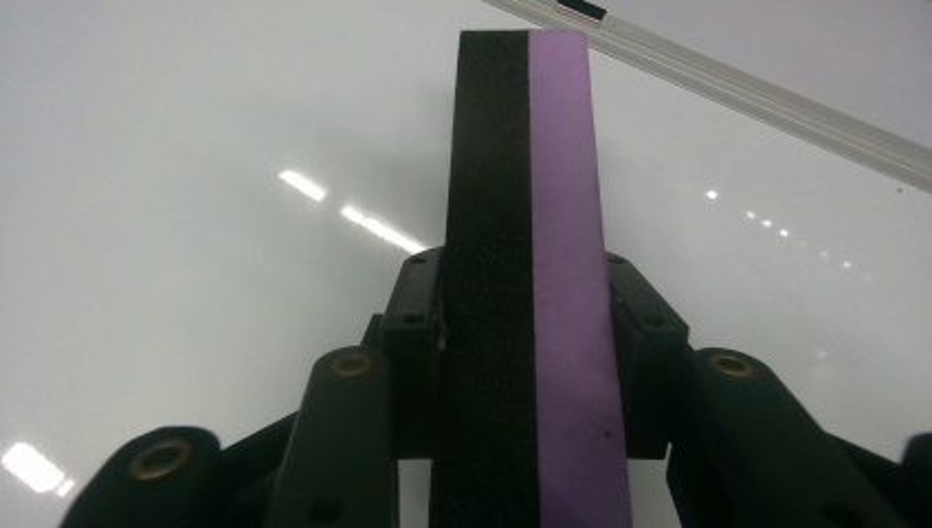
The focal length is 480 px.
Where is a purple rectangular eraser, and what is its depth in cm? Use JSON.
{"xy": [581, 423], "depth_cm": 7.6}
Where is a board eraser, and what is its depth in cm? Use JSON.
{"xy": [528, 443], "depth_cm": 7.4}
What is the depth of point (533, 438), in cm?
7.4
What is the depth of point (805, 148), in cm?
15.9
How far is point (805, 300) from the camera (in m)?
0.14
